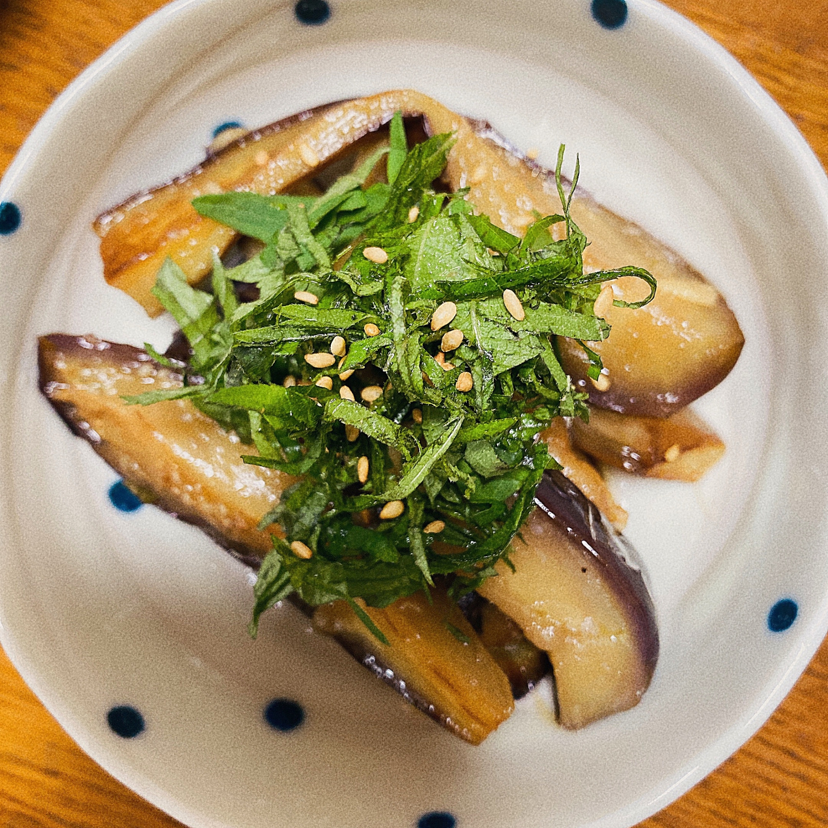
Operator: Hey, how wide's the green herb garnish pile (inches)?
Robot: 2.8 inches
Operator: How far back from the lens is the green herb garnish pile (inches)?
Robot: 5.0 inches
